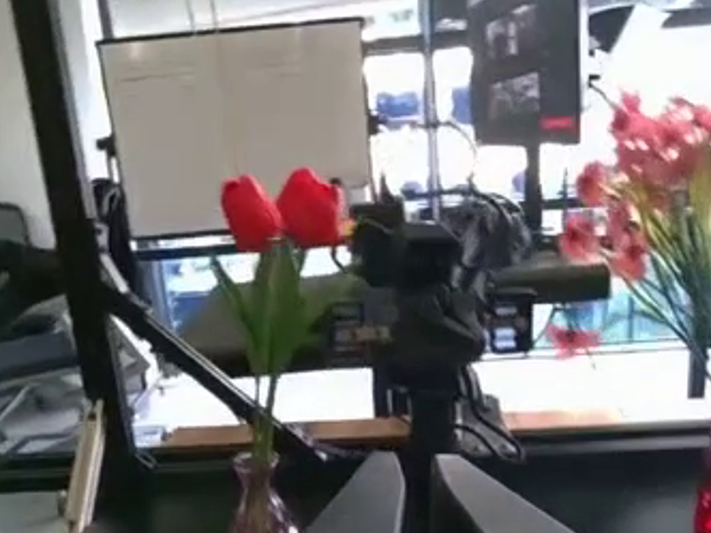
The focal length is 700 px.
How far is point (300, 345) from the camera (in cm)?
50.7
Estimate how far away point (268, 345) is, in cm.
49.7
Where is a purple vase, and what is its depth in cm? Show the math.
Location: (266, 531)
Edges: (234, 519), (292, 519)
Apparent span = 292 - 234 = 58 px
Physical span ≈ 4.8 cm
Distance from the camera = focal length × physical span / apparent span = 700 × 4.8 / 58 = 57.9 cm
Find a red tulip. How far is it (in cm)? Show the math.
Location: (247, 204)
Edges: (237, 177), (265, 247)
Apparent span = √((265 - 237)² + (247 - 177)²) = 75 px
Physical span ≈ 4.6 cm
Distance from the camera = focal length × physical span / apparent span = 700 × 4.6 / 75 = 42.9 cm
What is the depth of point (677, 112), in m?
0.504
